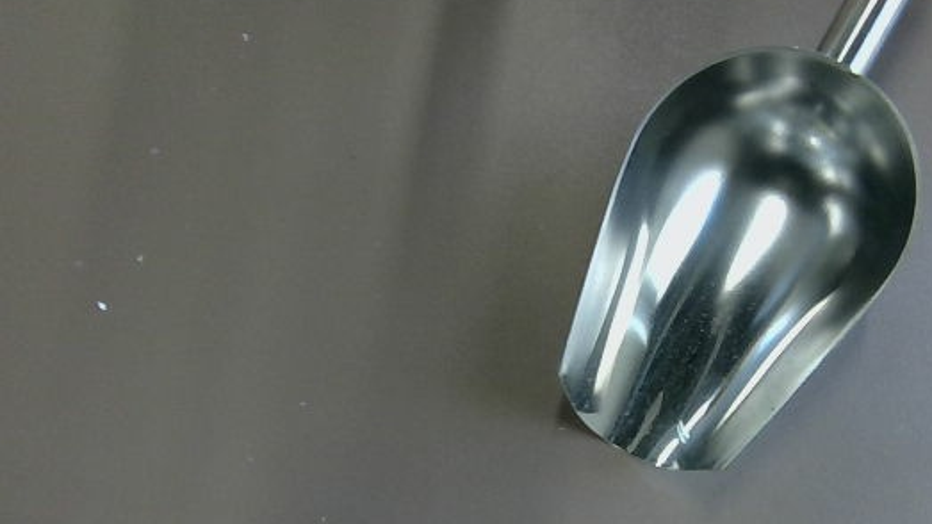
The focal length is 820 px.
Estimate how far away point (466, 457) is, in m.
0.310
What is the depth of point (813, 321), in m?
0.284
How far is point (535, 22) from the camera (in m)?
0.321
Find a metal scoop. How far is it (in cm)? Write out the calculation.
Pixel: (754, 234)
Opposite edges: (632, 148), (898, 254)
Apparent size = √((898 - 632)² + (254 - 148)²) = 286 px
True size ≈ 9.5 cm
Depth = focal length × true size / apparent size = 820 × 9.5 / 286 = 27.2 cm
